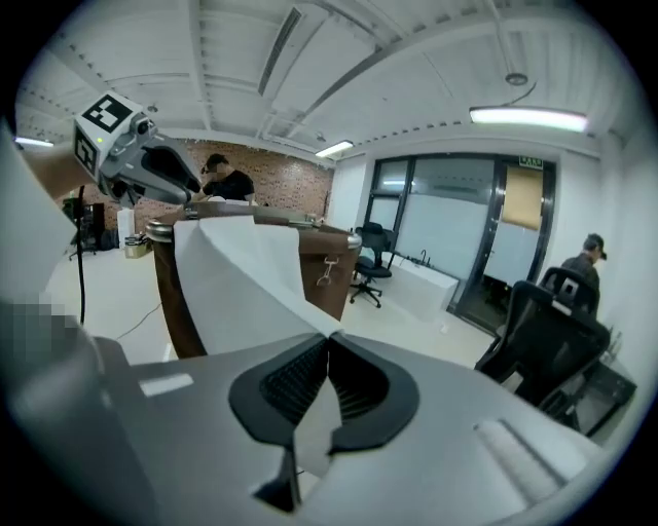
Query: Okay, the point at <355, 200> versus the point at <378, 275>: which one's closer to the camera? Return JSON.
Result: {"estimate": "point at <378, 275>"}
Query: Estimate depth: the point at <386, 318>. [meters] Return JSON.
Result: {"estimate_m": 1.81}
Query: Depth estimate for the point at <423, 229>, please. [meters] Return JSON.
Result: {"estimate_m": 2.59}
